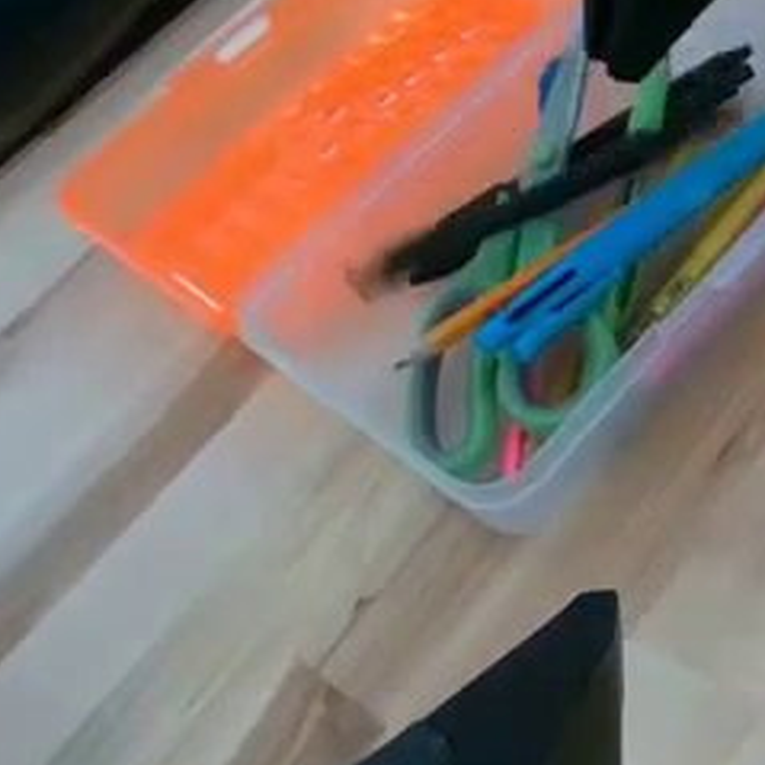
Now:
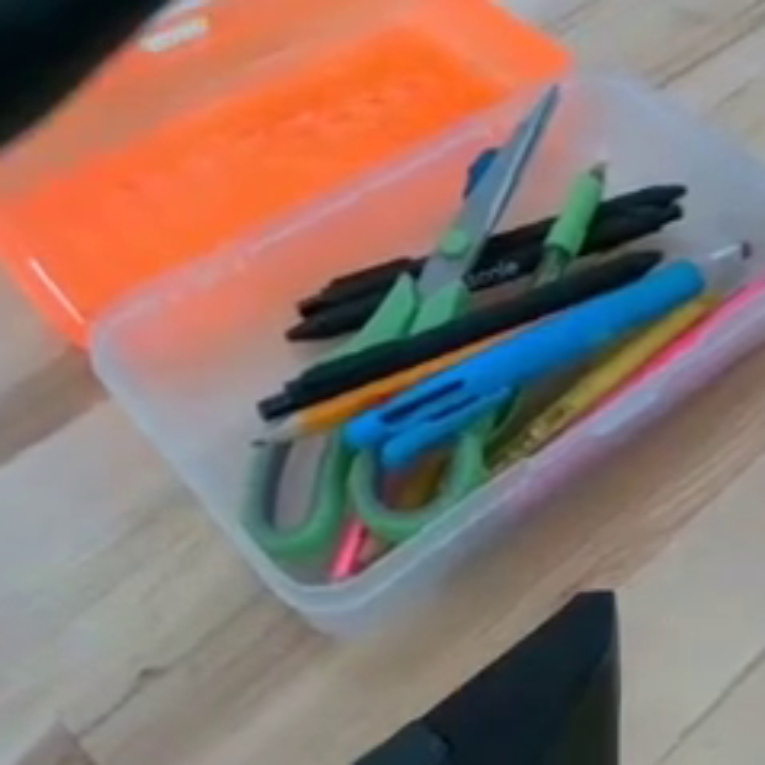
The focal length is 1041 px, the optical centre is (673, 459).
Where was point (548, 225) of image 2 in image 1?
[627, 115]
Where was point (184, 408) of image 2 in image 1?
[337, 366]
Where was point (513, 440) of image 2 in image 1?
[641, 319]
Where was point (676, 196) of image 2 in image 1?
[744, 57]
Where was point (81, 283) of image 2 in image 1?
[223, 281]
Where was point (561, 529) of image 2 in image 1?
[704, 394]
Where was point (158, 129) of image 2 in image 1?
[254, 129]
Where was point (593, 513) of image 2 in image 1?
[731, 372]
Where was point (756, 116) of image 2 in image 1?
out of view
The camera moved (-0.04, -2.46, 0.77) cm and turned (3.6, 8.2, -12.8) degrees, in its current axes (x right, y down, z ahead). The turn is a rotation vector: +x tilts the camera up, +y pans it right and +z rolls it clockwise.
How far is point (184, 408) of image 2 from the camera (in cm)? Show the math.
Match in image 1: (337, 366)
Lens distortion: small
With the camera's turn undone = (337, 366) rotated by (-3.6, -8.2, 12.8) degrees = (191, 335)
Shift in y = 335 - 408 = -73 px
Pixels from centre = 335 - 459 = -124 px
Depth = (focal length * move down - pixels from centre * move ahead) / shift = (1041 * (-2.46) - (-124) * 0.77) / (-73) = (-2560.86 - (-95.48)) / (-73) = -2465.38 / (-73) = 33.8 cm
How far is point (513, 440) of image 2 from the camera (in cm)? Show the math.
Match in image 1: (641, 319)
Lens distortion: small
With the camera's turn undone = (641, 319) rotated by (-3.6, -8.2, 12.8) degrees = (517, 363)
Shift in y = 363 - 440 = -77 px
Pixels from centre = 363 - 459 = -96 px
Depth = (focal length * move down - pixels from centre * move ahead) / shift = (1041 * (-2.46) - (-96) * 0.77) / (-77) = (-2560.86 - (-73.92)) / (-77) = -2486.94 / (-77) = 32.3 cm
